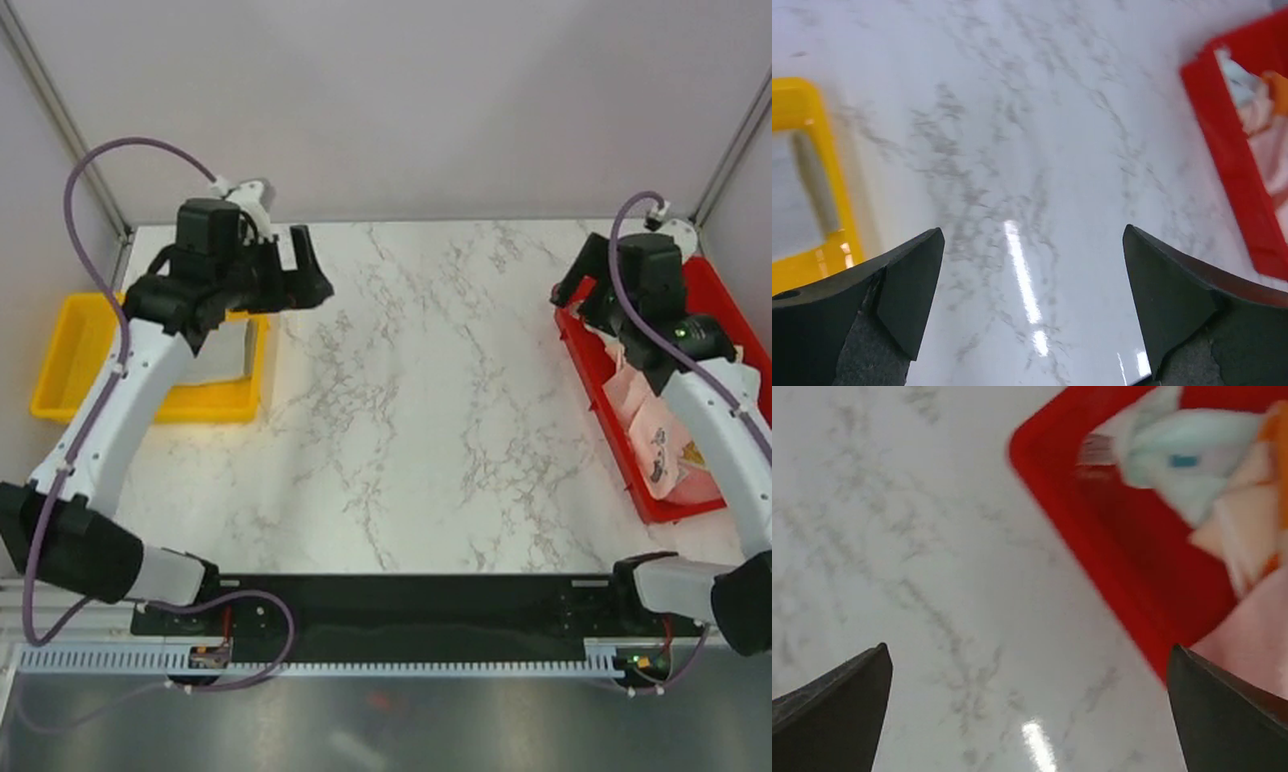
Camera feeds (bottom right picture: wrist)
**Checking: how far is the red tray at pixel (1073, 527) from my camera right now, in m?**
0.313 m

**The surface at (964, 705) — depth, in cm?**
40.8 cm

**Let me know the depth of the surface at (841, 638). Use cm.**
45.4 cm

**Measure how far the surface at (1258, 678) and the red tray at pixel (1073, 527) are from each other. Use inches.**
5.6 in

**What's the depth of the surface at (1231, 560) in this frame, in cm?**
31.0 cm

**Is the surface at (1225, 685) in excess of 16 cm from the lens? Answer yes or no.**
No

